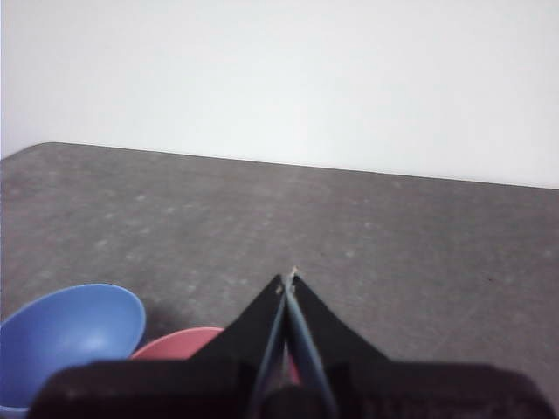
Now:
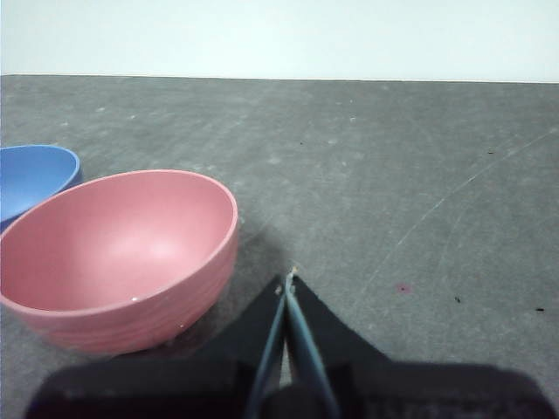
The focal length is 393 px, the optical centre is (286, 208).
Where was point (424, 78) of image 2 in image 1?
[432, 173]
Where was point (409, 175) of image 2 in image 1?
[418, 304]
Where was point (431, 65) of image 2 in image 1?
[439, 164]
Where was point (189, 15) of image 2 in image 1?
[221, 107]
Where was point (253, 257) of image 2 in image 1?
hidden
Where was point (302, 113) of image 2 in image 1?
[322, 215]
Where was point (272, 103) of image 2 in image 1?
[294, 198]
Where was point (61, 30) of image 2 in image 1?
[101, 109]
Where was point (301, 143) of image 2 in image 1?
[323, 255]
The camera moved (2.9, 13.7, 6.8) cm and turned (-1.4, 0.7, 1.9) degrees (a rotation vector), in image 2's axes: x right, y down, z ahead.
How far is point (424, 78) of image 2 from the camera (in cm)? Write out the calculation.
Same point in image 1: (432, 173)
Lens distortion: small
Without the rotation = (432, 173) rotated by (1.4, -0.7, -1.9) degrees = (426, 159)
Parallax in y = 159 - 78 = 81 px
Pixels from centre = 159 - 208 = -49 px
Depth = (focal length * move down - pixels from centre * move ahead) / parallax = (393 * 13.7 - (-49) * 6.8) / 81 = (5384.1 - (-333.2)) / 81 = 5717.3 / 81 = 70.6 cm
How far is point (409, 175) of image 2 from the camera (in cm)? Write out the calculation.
Same point in image 1: (418, 304)
Lens distortion: small
Without the rotation = (418, 304) rotated by (1.4, -0.7, -1.9) degrees = (415, 289)
Parallax in y = 289 - 175 = 114 px
Pixels from centre = 289 - 208 = 81 px
Depth = (focal length * move down - pixels from centre * move ahead) / parallax = (393 * 13.7 - 81 * 6.8) / 114 = (5384.1 - 550.8) / 114 = 4833.3 / 114 = 42.4 cm
